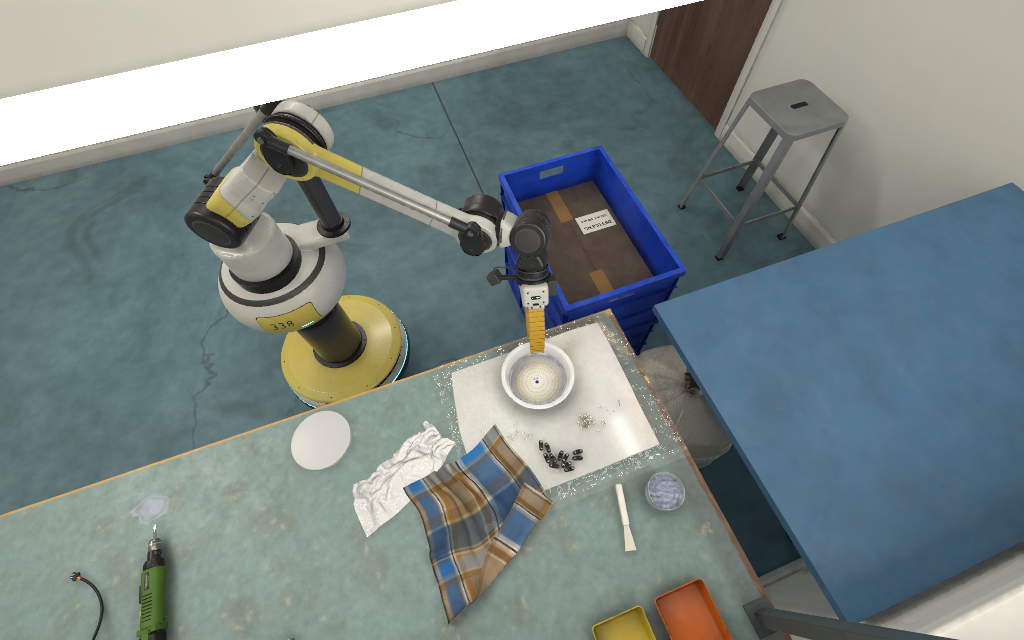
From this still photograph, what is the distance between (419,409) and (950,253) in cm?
145.8

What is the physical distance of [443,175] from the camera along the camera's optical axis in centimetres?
245.7

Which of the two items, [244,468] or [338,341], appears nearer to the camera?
[244,468]

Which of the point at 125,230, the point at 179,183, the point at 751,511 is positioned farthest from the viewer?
the point at 179,183

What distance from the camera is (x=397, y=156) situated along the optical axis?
8.332 ft

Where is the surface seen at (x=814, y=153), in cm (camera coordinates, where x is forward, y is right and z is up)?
(201.5, 136.8, 75.3)

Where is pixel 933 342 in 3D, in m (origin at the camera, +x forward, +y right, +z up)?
(1.076, 1.018, -0.054)

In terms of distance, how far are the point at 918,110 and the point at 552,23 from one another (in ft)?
6.95

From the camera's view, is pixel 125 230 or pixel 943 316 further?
pixel 125 230

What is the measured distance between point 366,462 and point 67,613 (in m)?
0.60

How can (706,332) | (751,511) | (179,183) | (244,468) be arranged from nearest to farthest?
(244,468)
(706,332)
(751,511)
(179,183)

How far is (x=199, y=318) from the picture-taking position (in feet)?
6.72

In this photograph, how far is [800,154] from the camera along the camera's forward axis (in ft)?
6.84

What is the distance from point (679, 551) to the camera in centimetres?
87.4

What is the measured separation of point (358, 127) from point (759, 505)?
109.52 inches

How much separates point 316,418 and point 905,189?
7.172 ft

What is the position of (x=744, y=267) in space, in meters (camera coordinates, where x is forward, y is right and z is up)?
(2.111, 1.102, 0.249)

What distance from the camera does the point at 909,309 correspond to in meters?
1.12

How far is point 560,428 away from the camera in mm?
993

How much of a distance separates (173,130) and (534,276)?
110.98 inches

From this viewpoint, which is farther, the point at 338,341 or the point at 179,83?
the point at 338,341

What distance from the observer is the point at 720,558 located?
867 millimetres

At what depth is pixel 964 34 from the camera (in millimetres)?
1395
